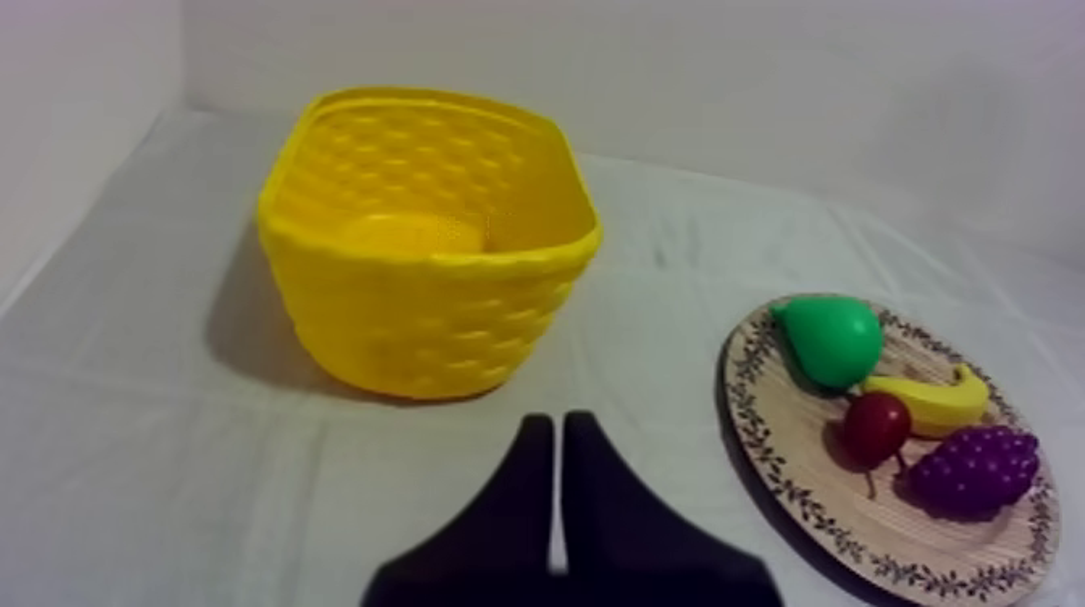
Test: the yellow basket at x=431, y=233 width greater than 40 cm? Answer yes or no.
No.
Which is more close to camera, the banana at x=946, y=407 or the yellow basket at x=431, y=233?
The banana.
